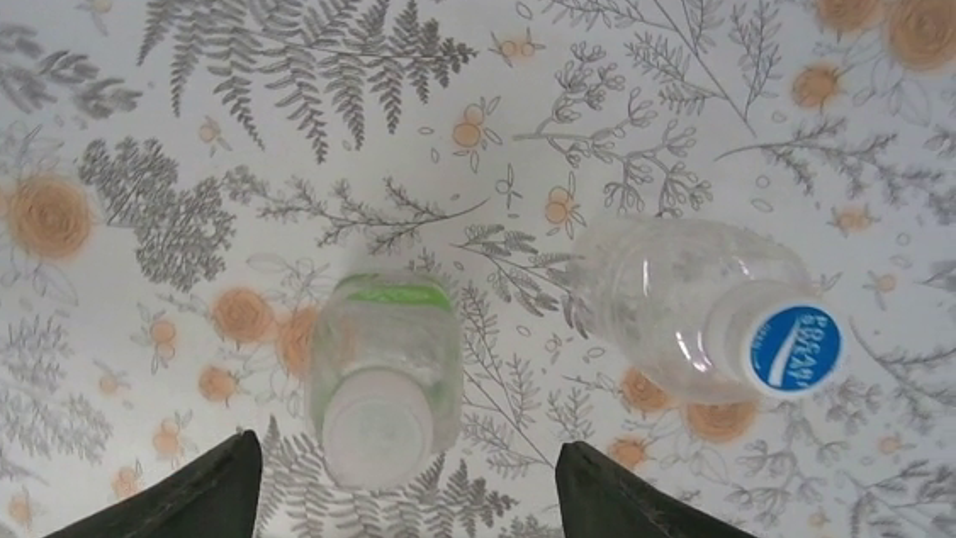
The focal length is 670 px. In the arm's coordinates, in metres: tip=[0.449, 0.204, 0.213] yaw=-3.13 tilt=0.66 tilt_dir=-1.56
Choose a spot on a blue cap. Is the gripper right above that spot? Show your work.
Blue cap: at (795, 348)
Spot straight below the gripper: (411, 397)
Gap right in the image ≈ 0.105 m
Gap up in the image ≈ 0.017 m
Image right, in the arm's axes = (cos(yaw), sin(yaw)) = (cos(-3.13), sin(-3.13)) = (-1.000, -0.012)
Image up, in the arm's axes = (-sin(yaw), cos(yaw)) = (0.012, -1.000)
Move = gap right × image right + gap up × image up = 0.105 × (-1.000, -0.012) + 0.017 × (0.012, -1.000) = (-0.105, -0.018) m
Goal = tip + move = (0.449, 0.204) + (-0.105, -0.018) = (0.344, 0.186) m
Distance to move = √((-0.105)² + (-0.018)²) = 0.107 m
Lined up (within 0.02 m)? 0.107 ≥ 0.02, so no
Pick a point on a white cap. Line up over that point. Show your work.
White cap: at (374, 428)
Spot straight below the gripper: (411, 397)
Gap right in the image ≈ -0.010 m
Gap up in the image ≈ -0.009 m
Image right, in the arm's axes = (cos(yaw), sin(yaw)) = (cos(-3.13), sin(-3.13)) = (-1.000, -0.012)
Image up, in the arm's axes = (-sin(yaw), cos(yaw)) = (0.012, -1.000)
Move = gap right × image right + gap up × image up = -0.010 × (-1.000, -0.012) + (-0.009) × (0.012, -1.000) = (0.010, 0.009) m
Goal = tip + move = (0.449, 0.204) + (0.010, 0.009) = (0.459, 0.213) m
Distance to move = √(0.010² + 0.009²) = 0.013 m
Lined up to begin with (within 0.02 m)? 0.013 < 0.02, so yes
